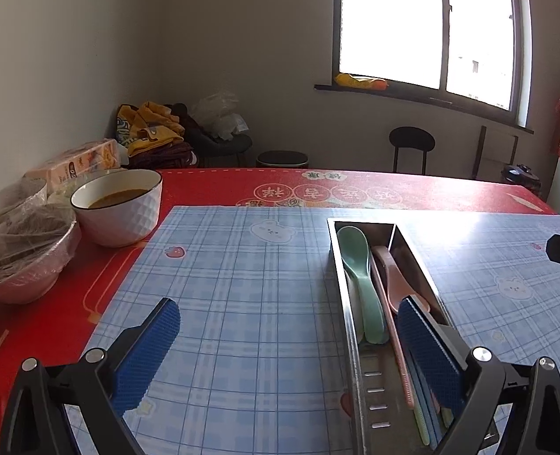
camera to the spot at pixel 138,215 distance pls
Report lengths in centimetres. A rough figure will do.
32 cm.
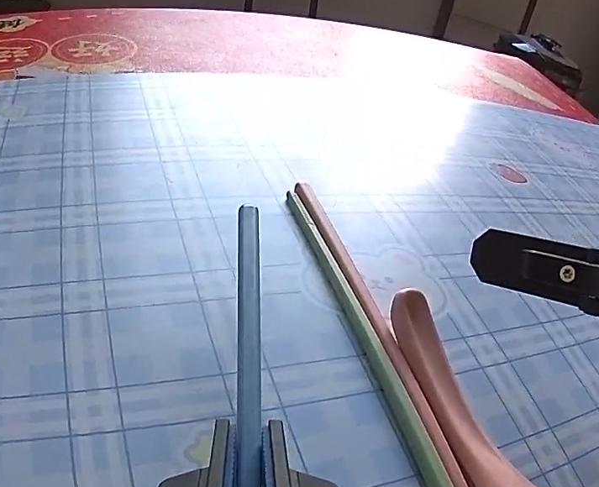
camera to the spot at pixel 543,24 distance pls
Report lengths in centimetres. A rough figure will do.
153 cm.
